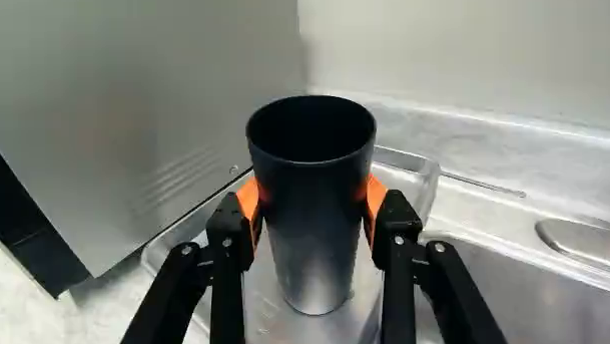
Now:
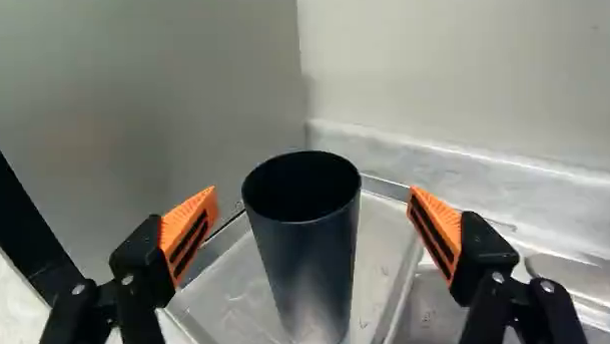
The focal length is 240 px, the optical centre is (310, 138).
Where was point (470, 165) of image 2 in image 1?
[478, 130]
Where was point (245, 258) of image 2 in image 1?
hidden
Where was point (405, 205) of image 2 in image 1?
[404, 171]
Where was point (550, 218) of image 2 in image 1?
[561, 183]
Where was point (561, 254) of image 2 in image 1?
[573, 219]
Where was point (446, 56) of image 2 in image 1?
[457, 10]
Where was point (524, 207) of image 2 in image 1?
[534, 172]
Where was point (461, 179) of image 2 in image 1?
[468, 144]
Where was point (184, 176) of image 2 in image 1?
[171, 132]
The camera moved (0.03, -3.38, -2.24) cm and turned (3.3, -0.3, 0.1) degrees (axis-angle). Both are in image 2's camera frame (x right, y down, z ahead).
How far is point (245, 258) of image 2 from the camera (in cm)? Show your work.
Same point in image 1: hidden, so can't triangulate
Estimated depth ≈ 32.0 cm
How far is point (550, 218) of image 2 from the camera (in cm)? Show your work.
Same point in image 1: (561, 183)
Lens distortion: too large to triangulate
Estimated depth ≈ 31.9 cm
